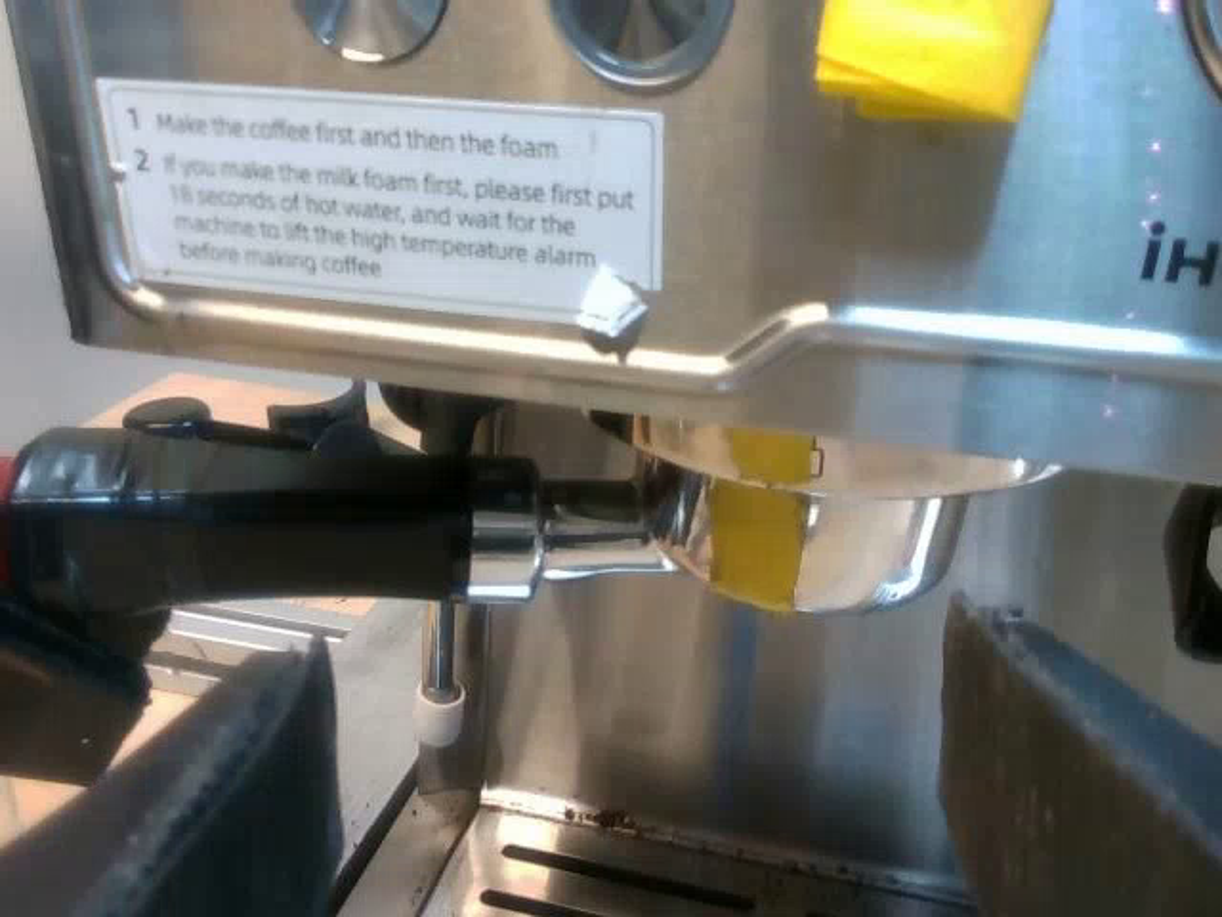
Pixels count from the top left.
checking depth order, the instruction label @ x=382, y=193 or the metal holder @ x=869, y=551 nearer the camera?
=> The instruction label.
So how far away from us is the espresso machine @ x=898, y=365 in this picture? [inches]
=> About 5.4 in.
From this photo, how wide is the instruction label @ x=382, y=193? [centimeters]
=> About 2.6 cm.
